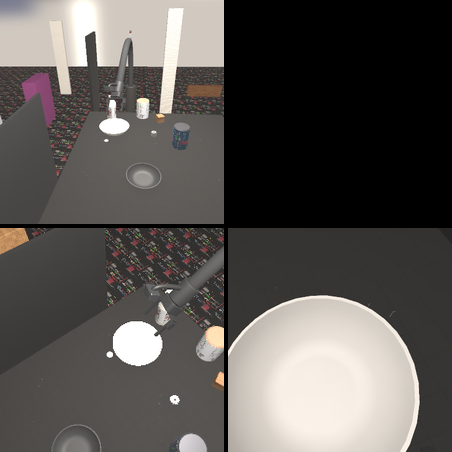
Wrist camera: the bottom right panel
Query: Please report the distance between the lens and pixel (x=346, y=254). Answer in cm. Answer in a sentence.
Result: The distance between the lens and pixel (x=346, y=254) is 26.8 centimetres.
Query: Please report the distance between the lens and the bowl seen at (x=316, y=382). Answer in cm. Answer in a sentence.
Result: The distance between the lens and the bowl seen at (x=316, y=382) is 21.4 centimetres.
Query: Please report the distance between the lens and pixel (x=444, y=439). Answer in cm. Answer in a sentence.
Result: The distance between the lens and pixel (x=444, y=439) is 19.0 centimetres.
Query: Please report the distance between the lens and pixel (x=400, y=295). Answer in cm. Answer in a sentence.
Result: The distance between the lens and pixel (x=400, y=295) is 24.1 centimetres.
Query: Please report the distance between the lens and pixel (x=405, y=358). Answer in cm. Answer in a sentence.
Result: The distance between the lens and pixel (x=405, y=358) is 17.9 centimetres.
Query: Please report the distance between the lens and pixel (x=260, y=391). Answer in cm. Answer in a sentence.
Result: The distance between the lens and pixel (x=260, y=391) is 21.1 centimetres.
